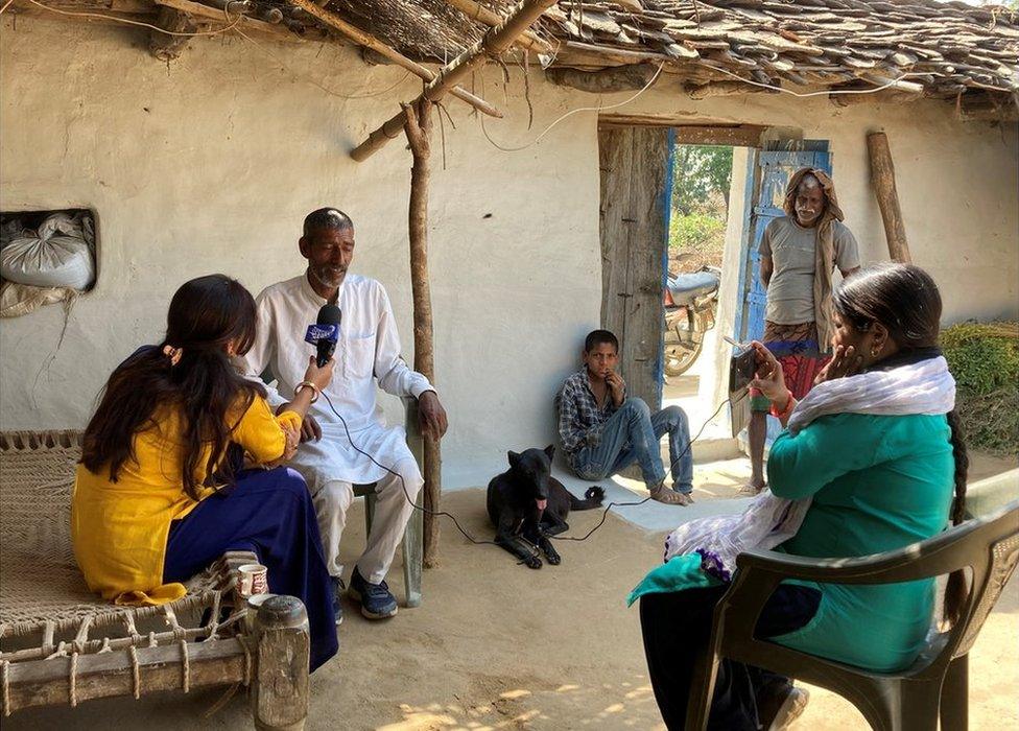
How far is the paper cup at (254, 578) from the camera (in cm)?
293.4
